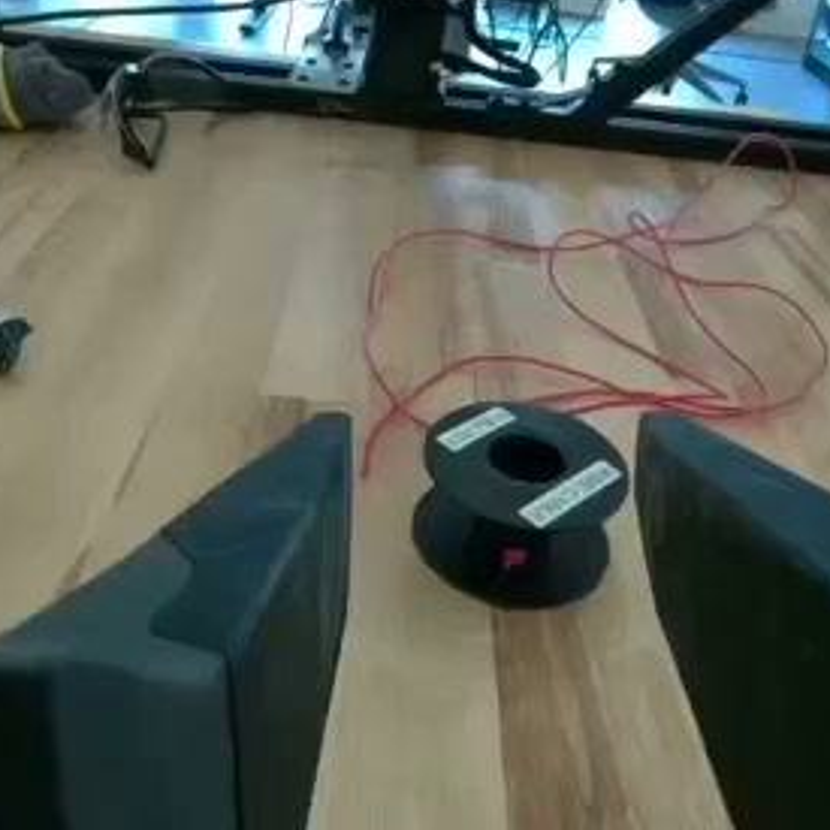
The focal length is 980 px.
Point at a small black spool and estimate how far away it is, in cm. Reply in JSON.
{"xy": [523, 466], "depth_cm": 33.3}
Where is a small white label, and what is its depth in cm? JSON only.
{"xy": [590, 481], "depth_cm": 31.7}
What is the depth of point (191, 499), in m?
0.338
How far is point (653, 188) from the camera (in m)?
0.680
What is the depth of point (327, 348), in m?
0.438
